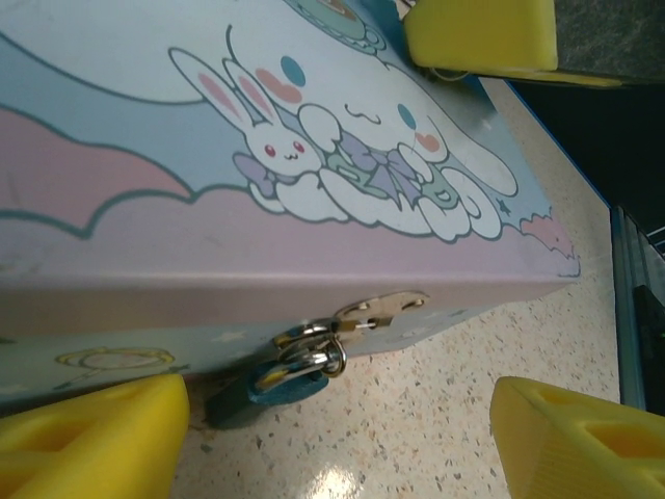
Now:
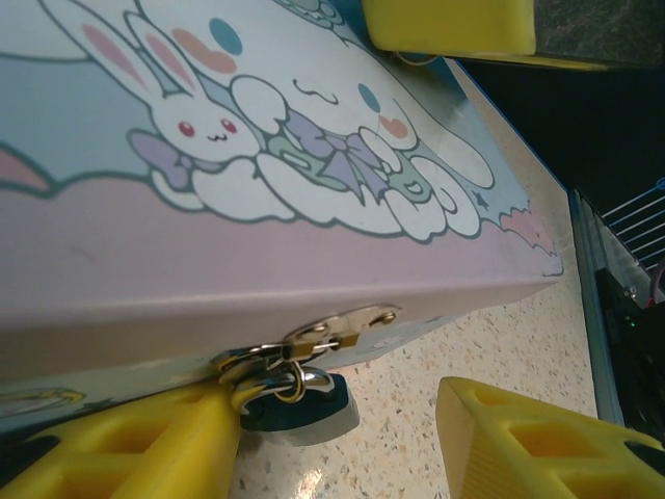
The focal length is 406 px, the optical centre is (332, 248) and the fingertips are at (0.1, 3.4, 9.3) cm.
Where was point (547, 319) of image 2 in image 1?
[574, 326]
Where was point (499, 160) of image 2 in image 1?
[524, 170]
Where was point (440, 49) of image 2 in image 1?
[471, 65]
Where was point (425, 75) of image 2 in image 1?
[458, 89]
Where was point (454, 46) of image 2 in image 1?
[485, 62]
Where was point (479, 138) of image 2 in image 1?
[506, 150]
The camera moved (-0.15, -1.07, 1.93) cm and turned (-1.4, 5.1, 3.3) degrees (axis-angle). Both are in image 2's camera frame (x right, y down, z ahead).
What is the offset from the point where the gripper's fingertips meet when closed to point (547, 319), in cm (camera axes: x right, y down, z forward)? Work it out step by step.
Same point in image 1: (574, 326)
Lens distortion: small
Corrected for the turn = (574, 326) rotated by (1.4, -5.1, -3.3) degrees = (530, 300)
Shift in y = 300 − 319 = -19 px
Pixels from centre = 300 − 248 = 52 px
Depth = (focal length × move down − pixels from centre × move ahead) ÷ shift = (406 × (-1.07) − 52 × 1.93) ÷ (-19) = (-434.42 − 100.36) ÷ (-19) = -534.78 ÷ (-19) = 28.1 cm
Right of the camera = (x − centre x) × depth ÷ focal length = (547 − 332) × 28.1 ÷ 406 = 14.9 cm
Down from the camera = (y − centre y) × depth ÷ focal length = (319 − 248) × 28.1 ÷ 406 = 4.9 cm
From the fingertips = (right, down, depth) − fingertips = (14.9, 4.9, 28.1) − (0.1, 3.4, 9.3) = (14.8, 1.5, 18.8) cm
Would the fingertips close on that exact spot? no
